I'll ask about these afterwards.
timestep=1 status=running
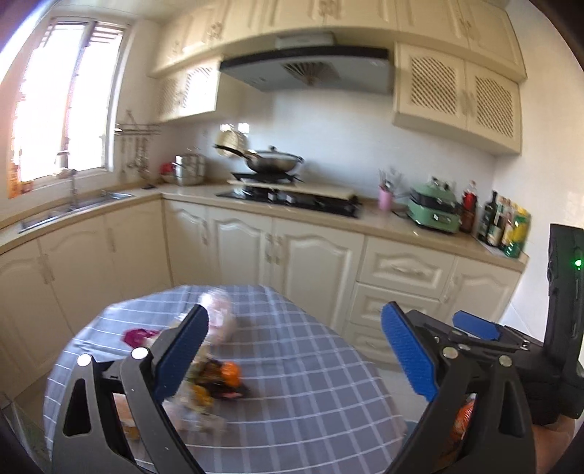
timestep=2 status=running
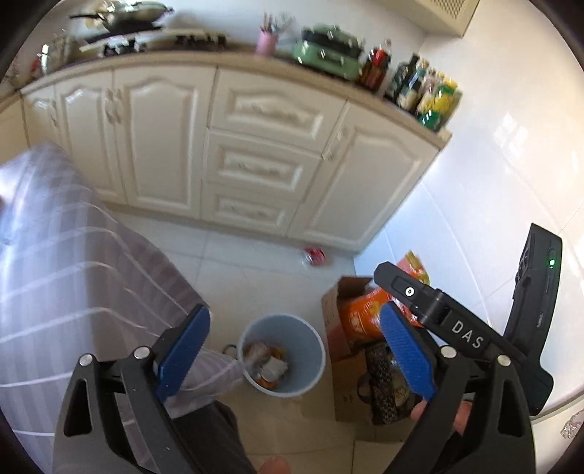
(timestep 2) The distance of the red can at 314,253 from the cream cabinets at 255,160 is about 554 mm.
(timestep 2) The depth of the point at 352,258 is 1220 mm.
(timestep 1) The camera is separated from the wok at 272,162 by 1176 mm.
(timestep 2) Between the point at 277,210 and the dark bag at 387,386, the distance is 769 mm.
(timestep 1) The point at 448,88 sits 713 mm from the camera.
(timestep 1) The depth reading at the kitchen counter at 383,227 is 859 mm.
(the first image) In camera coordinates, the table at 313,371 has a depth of 311 mm.
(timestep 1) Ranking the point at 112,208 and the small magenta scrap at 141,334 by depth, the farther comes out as the point at 112,208.
